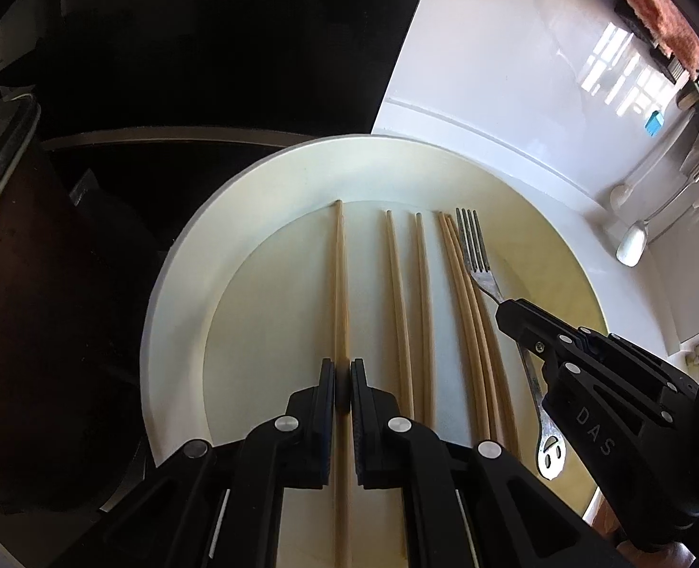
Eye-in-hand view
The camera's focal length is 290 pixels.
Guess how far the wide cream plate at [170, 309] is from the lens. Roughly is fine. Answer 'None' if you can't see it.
The scene depth at the wide cream plate at [170, 309] is 10 cm.
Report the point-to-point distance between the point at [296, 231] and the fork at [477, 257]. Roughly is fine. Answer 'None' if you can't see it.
The real-world distance between the point at [296, 231] and the fork at [477, 257] is approximately 12 cm.
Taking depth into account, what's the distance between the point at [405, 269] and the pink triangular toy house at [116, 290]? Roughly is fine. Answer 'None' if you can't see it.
None
